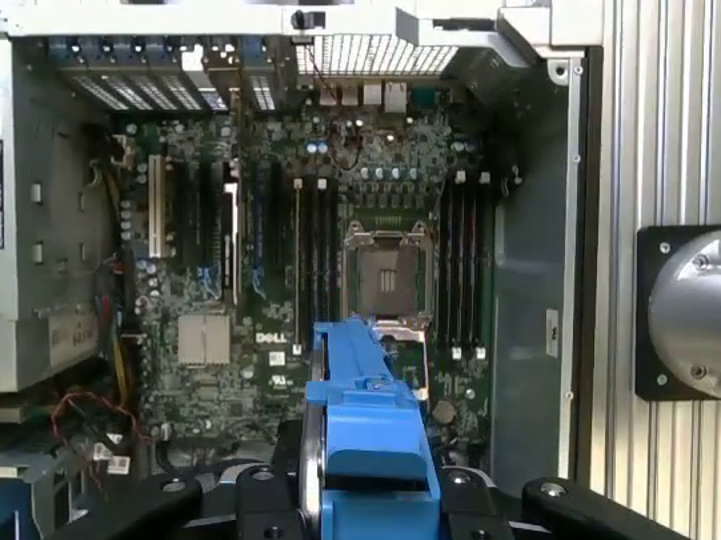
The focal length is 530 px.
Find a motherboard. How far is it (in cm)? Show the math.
Location: (269, 224)
Opposite edges: (129, 278), (490, 264)
Apparent span = √((490 - 129)² + (278 - 264)²) = 361 px
Real span ≈ 31.5 cm
Distance = focal length × real span / apparent span = 530 × 31.5 / 361 = 46.2 cm
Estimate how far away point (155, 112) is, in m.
0.453
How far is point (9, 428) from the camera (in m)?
0.378
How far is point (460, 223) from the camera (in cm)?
45.7
